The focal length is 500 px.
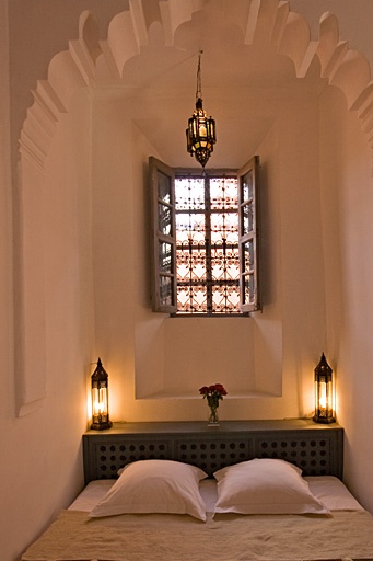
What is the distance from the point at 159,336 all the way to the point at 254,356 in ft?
2.88

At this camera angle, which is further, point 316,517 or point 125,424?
point 125,424

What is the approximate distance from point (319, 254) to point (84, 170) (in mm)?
1979

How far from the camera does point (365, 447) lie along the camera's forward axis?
10.3 ft

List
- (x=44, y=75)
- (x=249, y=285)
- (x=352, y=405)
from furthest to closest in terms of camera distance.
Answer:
(x=249, y=285), (x=352, y=405), (x=44, y=75)

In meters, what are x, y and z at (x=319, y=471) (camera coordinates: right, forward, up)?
(0.95, 3.60, -1.36)

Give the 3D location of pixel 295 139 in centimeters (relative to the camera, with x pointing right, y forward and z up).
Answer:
(89, 404, 114)

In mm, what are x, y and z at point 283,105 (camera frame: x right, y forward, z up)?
(797, 4068, 1428)

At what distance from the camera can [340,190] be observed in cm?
358

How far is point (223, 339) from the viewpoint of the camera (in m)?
4.58

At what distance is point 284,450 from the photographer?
363 cm

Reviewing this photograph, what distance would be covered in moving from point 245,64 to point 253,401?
8.49 ft

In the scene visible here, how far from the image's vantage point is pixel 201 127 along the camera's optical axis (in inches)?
130

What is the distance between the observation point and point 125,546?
8.50 ft

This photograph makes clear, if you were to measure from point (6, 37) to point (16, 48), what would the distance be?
7 cm

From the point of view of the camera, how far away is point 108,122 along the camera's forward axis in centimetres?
410

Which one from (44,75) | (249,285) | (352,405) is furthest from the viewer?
(249,285)

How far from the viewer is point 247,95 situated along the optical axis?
13.4ft

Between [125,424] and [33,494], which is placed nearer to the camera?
[33,494]

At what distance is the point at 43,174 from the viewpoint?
9.22 ft

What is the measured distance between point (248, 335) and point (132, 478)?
1.84m

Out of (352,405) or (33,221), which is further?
(352,405)

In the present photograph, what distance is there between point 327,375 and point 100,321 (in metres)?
1.83
